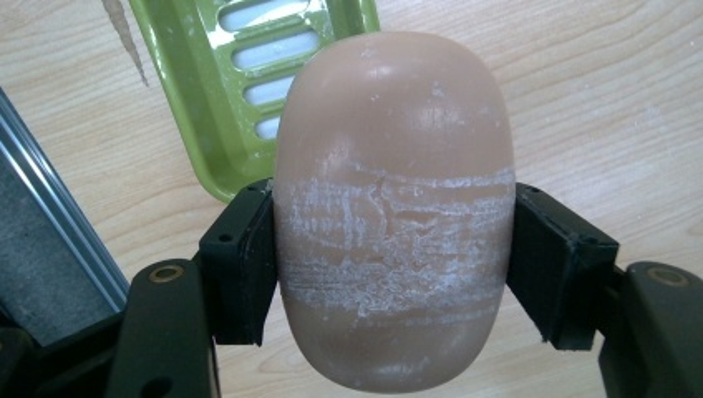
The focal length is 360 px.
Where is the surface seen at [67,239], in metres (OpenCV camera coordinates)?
(-0.760, 0.107, 0.952)

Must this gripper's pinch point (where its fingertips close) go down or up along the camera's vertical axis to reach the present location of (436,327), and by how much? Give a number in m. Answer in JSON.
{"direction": "down", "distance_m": 0.025}

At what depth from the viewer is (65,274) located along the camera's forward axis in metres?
0.988

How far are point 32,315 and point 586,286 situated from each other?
1.416 meters

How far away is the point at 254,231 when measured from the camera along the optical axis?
72 millimetres

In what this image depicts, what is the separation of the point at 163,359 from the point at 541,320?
71mm

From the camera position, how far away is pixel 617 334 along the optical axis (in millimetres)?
63

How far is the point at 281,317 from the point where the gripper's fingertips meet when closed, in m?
0.146

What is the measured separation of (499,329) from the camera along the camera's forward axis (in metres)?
0.227

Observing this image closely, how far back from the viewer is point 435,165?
6.8 cm

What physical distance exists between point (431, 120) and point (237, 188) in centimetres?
11.9

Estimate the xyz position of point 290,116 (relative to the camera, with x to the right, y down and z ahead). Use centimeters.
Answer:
(-1.2, -1.7, 7.3)

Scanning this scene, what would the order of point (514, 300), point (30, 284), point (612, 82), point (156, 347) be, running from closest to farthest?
point (156, 347)
point (612, 82)
point (514, 300)
point (30, 284)

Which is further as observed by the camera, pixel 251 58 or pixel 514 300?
pixel 514 300

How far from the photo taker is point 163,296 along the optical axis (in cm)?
6.3

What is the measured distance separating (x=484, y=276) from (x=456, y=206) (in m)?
0.018

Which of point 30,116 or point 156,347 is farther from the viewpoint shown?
point 30,116

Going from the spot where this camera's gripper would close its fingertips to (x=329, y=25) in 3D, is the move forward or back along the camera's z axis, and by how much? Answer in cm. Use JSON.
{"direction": "forward", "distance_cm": 5.6}

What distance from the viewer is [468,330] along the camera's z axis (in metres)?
0.078

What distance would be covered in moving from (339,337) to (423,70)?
5.6 centimetres

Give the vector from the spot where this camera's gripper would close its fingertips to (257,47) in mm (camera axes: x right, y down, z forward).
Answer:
(-54, -74, 59)

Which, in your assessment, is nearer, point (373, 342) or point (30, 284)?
point (373, 342)

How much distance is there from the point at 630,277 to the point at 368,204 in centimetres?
4.8

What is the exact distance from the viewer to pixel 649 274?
0.064 metres

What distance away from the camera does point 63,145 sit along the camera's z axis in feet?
0.631

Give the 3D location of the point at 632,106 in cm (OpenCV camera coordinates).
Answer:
(14.4, -4.7, 18.3)

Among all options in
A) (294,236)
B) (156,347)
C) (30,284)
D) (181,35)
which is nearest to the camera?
(156,347)
